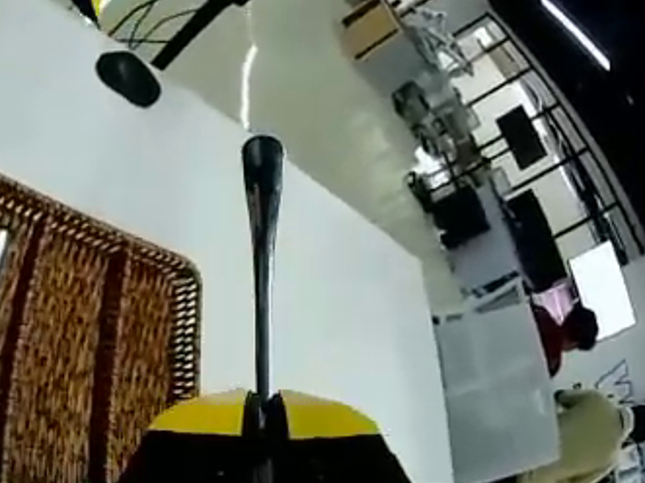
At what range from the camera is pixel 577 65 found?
4299 mm

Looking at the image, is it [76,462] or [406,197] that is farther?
[406,197]

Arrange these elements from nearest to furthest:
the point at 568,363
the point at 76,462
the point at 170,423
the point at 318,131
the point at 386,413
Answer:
the point at 170,423 → the point at 76,462 → the point at 386,413 → the point at 318,131 → the point at 568,363

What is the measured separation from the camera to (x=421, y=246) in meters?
3.74

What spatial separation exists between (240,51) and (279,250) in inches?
96.59

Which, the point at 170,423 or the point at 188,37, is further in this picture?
the point at 188,37

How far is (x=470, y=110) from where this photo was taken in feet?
16.56

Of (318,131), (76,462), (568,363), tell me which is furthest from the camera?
(568,363)

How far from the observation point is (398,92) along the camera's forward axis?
512.6 cm

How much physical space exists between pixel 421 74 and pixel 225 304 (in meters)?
5.10

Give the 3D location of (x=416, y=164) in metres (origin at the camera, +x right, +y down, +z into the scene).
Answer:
(1.141, -0.907, 4.831)

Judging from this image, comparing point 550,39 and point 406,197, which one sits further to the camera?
point 550,39

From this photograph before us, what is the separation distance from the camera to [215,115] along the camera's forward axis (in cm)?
62.5

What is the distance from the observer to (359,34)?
4.62 meters

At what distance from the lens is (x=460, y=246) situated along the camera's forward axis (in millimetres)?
4069

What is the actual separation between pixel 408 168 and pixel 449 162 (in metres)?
0.82

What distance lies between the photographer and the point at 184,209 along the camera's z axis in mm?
490

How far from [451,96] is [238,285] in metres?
5.29

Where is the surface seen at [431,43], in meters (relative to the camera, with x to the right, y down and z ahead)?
(1.498, -2.512, 4.803)

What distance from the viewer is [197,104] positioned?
1.959ft

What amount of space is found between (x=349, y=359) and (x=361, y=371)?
3.6 cm

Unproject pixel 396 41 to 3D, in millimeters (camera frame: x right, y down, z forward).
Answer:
(932, -2292, 4371)

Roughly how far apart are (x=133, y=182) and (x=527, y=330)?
947 mm
